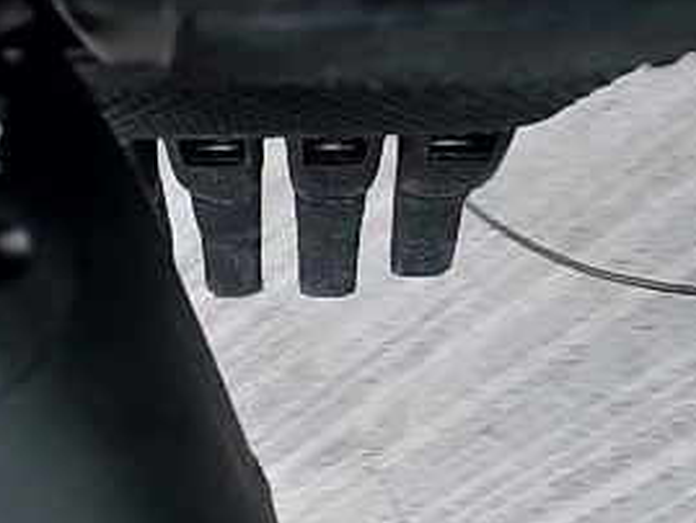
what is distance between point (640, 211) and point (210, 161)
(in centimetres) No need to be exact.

The distance is about 57 centimetres.

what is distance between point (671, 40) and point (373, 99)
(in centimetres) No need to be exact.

The distance is about 4 centimetres.

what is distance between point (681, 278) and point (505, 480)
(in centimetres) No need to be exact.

The distance is about 20 centimetres.

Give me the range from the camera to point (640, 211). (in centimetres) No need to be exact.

Around 64 centimetres.

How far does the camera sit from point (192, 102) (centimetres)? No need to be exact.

Looks like 9 centimetres.

